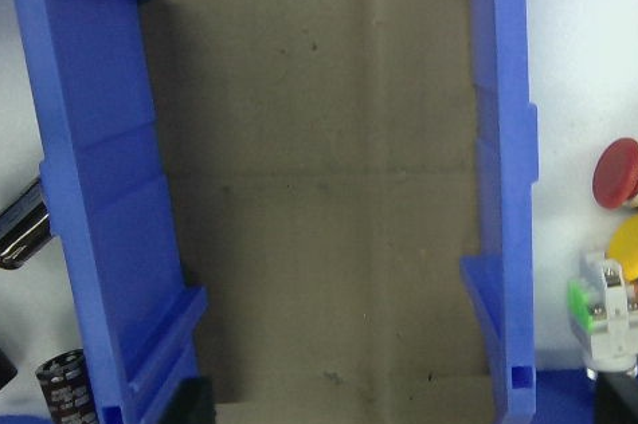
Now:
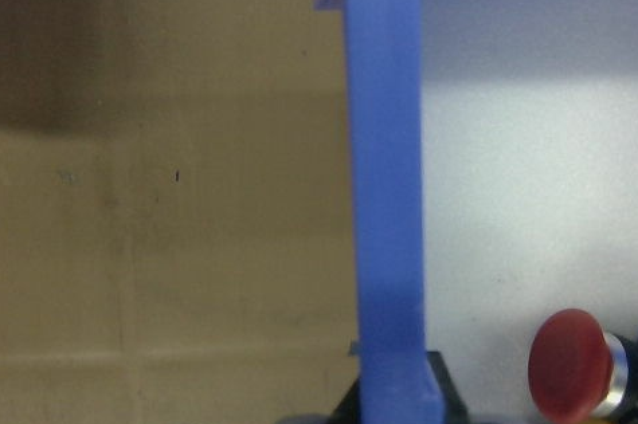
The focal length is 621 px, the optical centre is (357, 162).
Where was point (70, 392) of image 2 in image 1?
out of view
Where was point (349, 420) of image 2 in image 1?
on the gripper
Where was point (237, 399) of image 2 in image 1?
out of view
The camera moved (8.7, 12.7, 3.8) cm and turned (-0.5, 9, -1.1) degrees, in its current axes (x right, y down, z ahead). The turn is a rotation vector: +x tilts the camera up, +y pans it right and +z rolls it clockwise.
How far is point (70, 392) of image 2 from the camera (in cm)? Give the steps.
Same point in image 1: out of view, so can't triangulate
Depth: about 37.9 cm
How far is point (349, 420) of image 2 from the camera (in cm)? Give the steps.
Same point in image 1: it moves with the camera, so can't triangulate
Depth: about 12.1 cm
